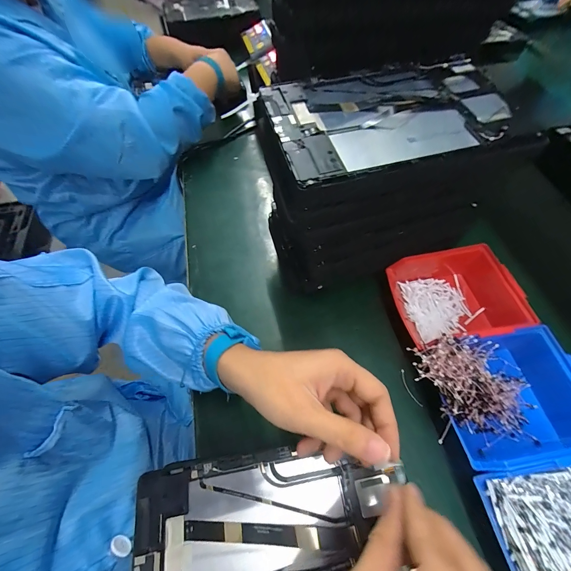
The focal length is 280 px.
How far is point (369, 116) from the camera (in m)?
0.27
